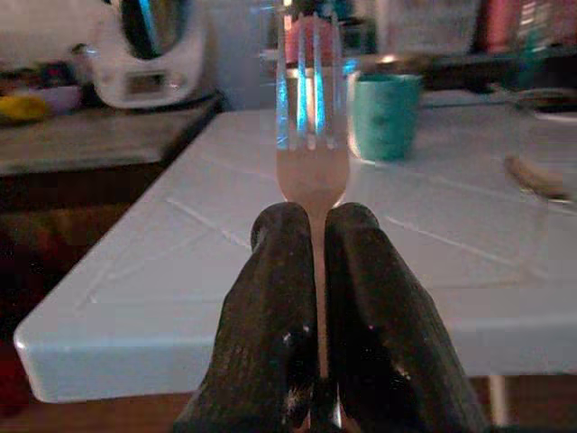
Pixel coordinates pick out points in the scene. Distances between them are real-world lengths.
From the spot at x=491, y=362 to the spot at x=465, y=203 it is 16.1 cm.
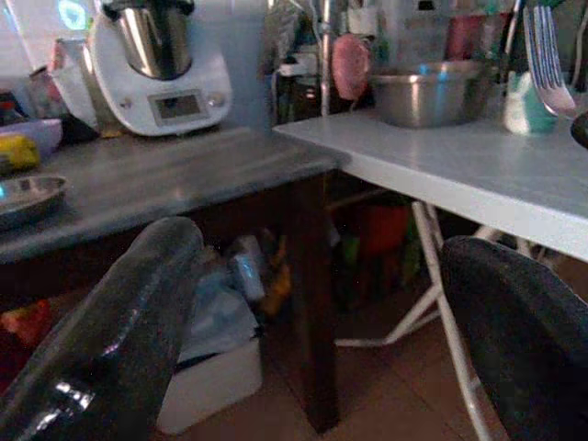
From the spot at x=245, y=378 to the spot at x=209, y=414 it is 13.9 cm.
